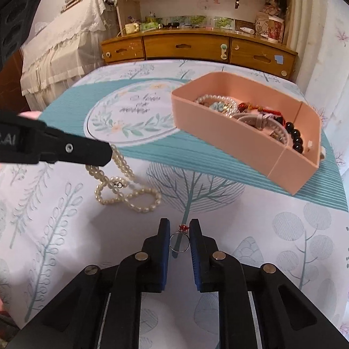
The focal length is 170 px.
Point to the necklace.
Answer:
(123, 193)

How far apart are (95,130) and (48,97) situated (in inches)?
65.45

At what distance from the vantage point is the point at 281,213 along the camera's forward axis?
5.18 inches

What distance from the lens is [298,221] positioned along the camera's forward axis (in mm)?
124

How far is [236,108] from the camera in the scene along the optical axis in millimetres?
206

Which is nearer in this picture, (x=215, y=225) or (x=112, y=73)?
(x=215, y=225)

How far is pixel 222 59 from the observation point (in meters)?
0.69

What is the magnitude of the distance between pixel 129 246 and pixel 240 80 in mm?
272

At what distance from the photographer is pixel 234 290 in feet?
0.17

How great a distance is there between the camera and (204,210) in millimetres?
142

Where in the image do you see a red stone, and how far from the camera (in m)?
(184, 228), 0.134 m

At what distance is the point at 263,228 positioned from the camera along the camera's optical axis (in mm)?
126

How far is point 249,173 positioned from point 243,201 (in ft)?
0.11

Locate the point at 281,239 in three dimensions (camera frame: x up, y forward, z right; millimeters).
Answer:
(-57, 118, 97)

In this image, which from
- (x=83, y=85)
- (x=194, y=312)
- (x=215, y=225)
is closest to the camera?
(x=194, y=312)

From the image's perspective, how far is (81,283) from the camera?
0.05m

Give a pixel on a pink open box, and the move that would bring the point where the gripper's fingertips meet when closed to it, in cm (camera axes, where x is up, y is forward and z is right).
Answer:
(227, 139), offset (8.1, 3.8, 5.2)

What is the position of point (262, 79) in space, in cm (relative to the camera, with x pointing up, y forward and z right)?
(24.0, 31.7, 21.4)

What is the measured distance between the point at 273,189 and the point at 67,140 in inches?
7.16

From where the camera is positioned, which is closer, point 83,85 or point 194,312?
point 194,312
